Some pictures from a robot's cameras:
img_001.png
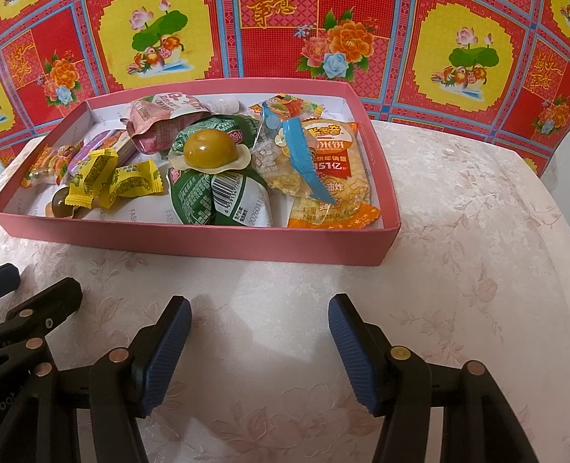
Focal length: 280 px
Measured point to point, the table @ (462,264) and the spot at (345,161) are 97 mm apart.
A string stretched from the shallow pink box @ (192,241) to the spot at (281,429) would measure 95 mm.
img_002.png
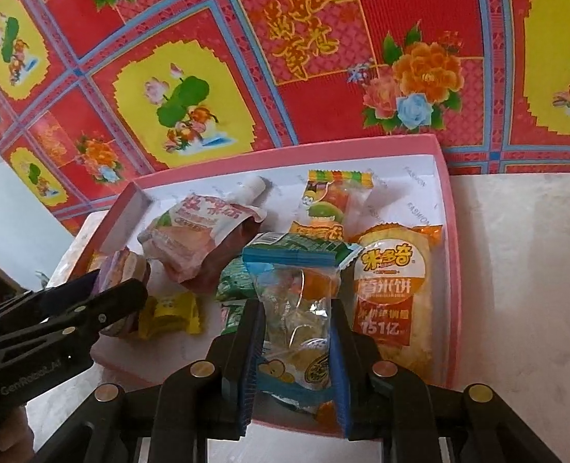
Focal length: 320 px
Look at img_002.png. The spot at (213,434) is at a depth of 66 mm.
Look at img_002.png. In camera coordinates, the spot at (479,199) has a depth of 175 mm.
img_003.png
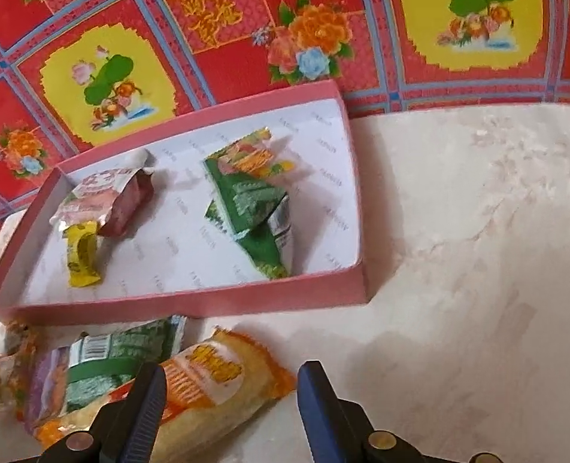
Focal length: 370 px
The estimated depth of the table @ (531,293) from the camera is 150 mm.
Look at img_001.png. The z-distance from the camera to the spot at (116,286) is 128 mm.
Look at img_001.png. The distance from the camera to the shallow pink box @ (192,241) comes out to 127 mm.
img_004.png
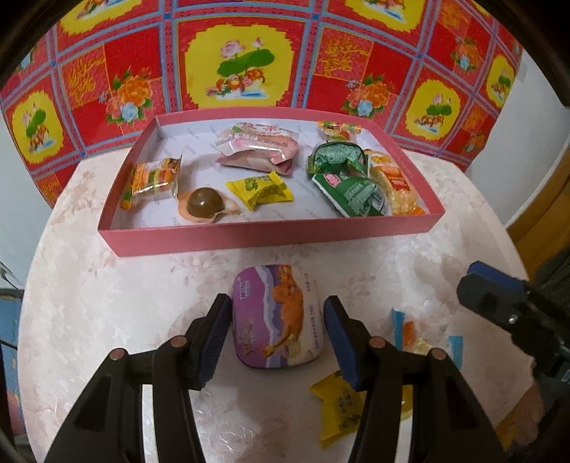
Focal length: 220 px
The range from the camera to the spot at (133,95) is 162 mm.
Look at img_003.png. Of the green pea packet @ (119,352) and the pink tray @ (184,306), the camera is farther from the pink tray.
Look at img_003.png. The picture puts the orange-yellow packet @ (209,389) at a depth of 131 mm.
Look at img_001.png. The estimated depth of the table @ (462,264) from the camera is 143 mm.
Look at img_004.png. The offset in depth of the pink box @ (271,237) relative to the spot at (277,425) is 52 mm.
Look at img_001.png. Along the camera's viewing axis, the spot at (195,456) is 82 mm out.
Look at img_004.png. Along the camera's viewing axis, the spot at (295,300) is 114 mm out.
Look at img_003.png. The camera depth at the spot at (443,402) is 133 mm.
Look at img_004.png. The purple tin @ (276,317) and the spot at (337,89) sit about 258 mm from each other.
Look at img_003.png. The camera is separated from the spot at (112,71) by 256 mm.
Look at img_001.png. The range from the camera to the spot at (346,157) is 159 mm.
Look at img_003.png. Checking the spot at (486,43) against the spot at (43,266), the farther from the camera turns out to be the spot at (43,266).
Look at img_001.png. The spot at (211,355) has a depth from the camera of 111 mm.
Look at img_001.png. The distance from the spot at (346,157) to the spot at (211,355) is 131 mm.
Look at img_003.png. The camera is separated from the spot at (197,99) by 282 mm.
